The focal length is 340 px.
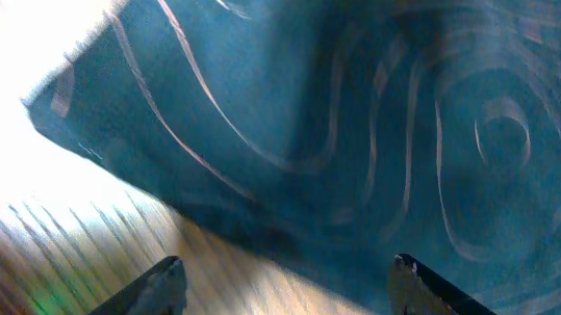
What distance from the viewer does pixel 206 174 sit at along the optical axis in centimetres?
11.7

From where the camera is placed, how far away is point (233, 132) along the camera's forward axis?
0.117 metres

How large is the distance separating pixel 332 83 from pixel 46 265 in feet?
0.378

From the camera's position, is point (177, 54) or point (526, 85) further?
point (526, 85)

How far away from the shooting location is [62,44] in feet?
0.340

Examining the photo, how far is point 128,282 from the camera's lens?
0.389 ft

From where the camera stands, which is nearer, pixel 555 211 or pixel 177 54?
pixel 177 54

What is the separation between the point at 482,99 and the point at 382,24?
51 mm

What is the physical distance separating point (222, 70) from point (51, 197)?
0.226 ft

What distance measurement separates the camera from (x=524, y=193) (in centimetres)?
14.2

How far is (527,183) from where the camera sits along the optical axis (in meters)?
0.142

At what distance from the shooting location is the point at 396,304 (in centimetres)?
9.1

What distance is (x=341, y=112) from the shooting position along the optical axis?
4.82 inches

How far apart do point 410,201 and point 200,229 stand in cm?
8.1

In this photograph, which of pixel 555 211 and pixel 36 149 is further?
pixel 555 211

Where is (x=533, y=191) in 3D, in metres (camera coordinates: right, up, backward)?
(0.110, -0.015, -0.143)

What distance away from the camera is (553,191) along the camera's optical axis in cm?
14.5

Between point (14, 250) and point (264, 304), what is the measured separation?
0.087 m

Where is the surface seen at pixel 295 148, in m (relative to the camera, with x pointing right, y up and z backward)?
(0.005, 0.003, -0.121)

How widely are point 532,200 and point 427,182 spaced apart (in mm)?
53

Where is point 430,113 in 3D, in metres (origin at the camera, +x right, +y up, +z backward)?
(0.058, 0.017, -0.129)
